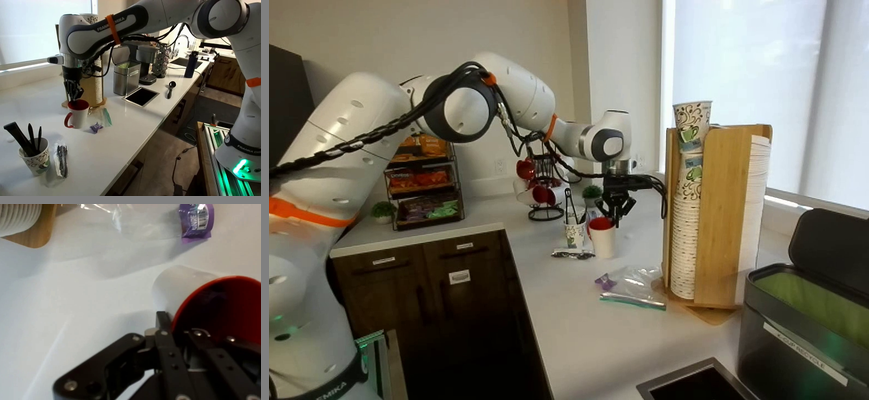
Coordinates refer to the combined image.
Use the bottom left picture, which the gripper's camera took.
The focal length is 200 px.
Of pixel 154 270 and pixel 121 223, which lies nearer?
pixel 121 223

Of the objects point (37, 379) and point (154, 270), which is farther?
point (37, 379)

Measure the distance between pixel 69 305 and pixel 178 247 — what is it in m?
0.191

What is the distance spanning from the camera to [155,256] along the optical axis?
0.295m

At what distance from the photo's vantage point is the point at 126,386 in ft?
0.375

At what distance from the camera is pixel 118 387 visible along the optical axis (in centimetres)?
10.5

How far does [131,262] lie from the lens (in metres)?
0.299

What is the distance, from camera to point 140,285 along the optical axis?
31.4 centimetres

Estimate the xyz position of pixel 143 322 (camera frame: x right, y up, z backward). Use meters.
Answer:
(0.022, -0.035, -0.343)

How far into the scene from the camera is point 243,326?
0.184m

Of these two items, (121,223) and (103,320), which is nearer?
(121,223)

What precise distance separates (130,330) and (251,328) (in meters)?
0.206

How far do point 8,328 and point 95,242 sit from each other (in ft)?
0.687

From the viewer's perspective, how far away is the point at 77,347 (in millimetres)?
356

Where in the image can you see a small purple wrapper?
(197, 221)

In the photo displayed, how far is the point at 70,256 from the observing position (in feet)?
0.969

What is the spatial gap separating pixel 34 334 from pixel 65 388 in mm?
300

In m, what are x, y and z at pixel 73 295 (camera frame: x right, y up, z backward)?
(-0.091, 0.010, -0.319)
